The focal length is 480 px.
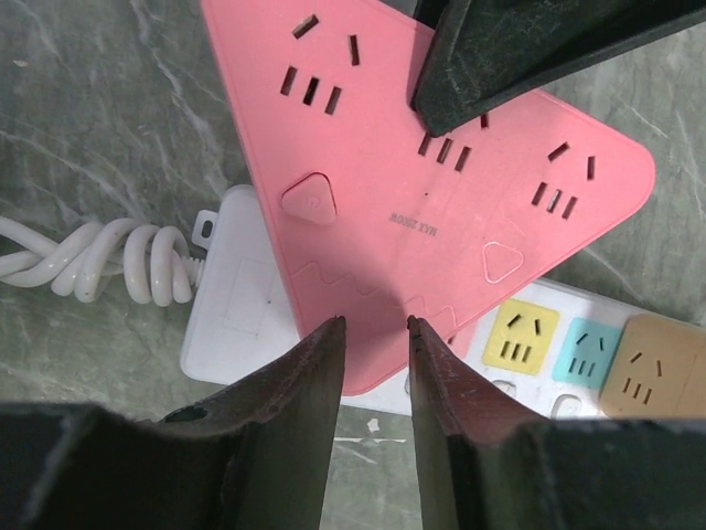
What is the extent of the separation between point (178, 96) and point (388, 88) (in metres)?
0.106

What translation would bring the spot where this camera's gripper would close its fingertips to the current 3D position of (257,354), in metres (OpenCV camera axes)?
(-0.044, 0.018, 0.048)

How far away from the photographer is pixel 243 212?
0.603ft

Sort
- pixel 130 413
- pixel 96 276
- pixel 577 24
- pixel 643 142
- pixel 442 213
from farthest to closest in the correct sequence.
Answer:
1. pixel 643 142
2. pixel 130 413
3. pixel 96 276
4. pixel 442 213
5. pixel 577 24

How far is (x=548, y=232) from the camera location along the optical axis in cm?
15.6

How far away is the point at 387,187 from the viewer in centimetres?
14.2

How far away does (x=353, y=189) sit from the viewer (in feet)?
0.463

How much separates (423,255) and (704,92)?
8.69 inches

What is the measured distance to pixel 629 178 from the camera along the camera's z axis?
15.1cm

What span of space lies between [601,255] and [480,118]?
0.534 feet

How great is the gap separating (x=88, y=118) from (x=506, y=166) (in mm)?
159

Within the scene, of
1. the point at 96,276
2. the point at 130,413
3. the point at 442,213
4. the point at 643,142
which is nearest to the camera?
the point at 442,213

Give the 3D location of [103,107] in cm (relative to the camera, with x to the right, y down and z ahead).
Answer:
(-9.7, -6.1, 19.3)

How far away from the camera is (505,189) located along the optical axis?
0.485 ft

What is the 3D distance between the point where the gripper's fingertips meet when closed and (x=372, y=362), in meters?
0.020

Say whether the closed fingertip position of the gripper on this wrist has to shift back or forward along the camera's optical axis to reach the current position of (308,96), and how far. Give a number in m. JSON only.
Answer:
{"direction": "back", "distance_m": 0.020}

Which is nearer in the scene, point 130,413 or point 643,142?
point 130,413

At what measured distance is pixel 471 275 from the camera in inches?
6.24

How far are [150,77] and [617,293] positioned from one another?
0.854 feet

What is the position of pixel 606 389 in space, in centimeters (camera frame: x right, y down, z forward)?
(13.1, 6.4, 23.4)

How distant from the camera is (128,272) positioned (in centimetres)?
17.7

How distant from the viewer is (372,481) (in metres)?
0.256

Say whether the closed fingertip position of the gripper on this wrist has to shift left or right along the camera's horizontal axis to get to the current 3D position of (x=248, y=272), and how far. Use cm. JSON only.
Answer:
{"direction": "left", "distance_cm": 4.6}

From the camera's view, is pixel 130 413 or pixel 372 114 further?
pixel 130 413

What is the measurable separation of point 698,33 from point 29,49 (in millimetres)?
315

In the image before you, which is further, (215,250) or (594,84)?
(594,84)

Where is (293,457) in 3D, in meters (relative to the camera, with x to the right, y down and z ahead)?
(-0.010, 0.033, 0.082)
